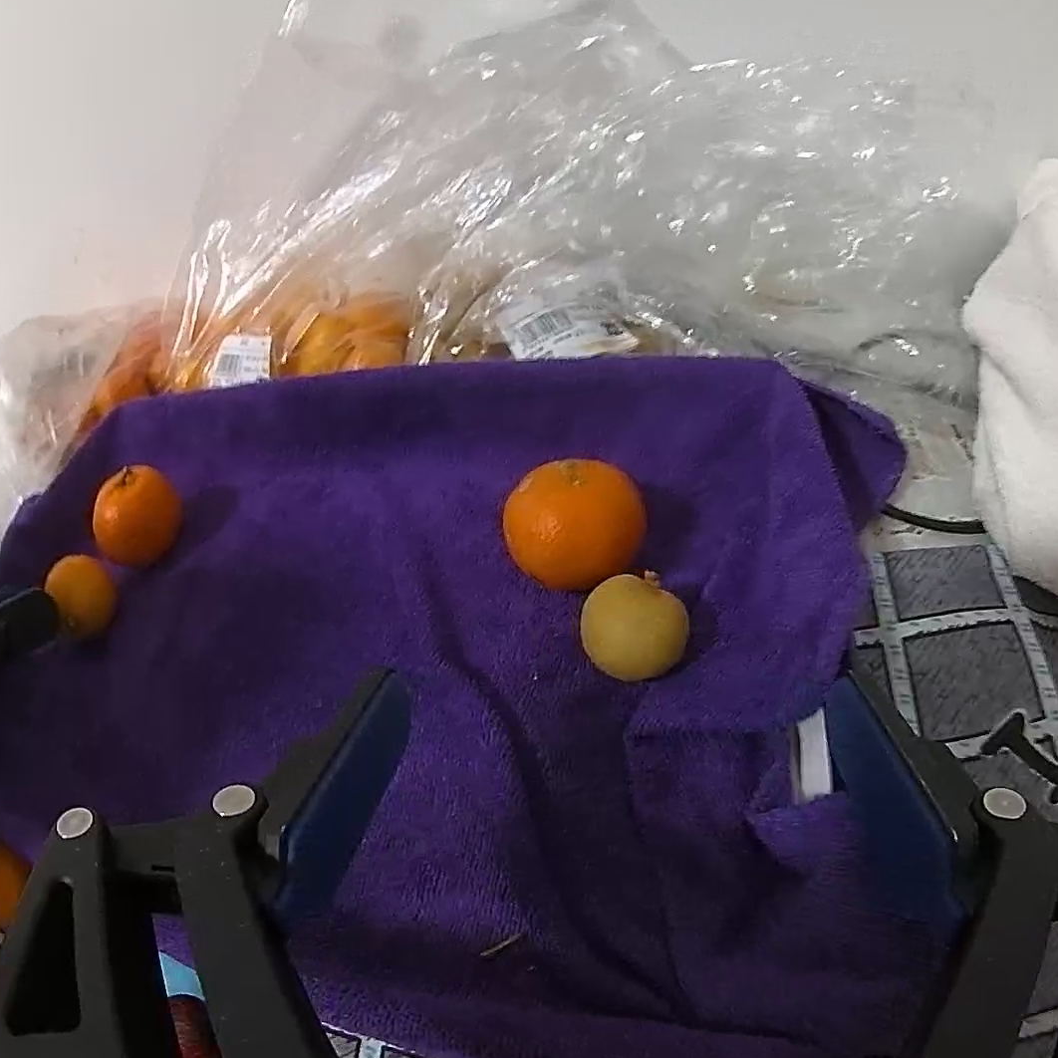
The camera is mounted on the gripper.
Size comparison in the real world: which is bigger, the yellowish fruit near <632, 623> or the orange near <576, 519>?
the orange
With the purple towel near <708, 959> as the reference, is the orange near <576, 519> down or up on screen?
up
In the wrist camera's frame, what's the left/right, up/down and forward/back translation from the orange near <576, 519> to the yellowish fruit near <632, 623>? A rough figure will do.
right 1 inch / down 1 inch / back 1 inch
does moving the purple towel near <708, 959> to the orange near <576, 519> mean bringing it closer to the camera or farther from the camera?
farther
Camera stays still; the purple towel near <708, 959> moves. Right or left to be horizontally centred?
left
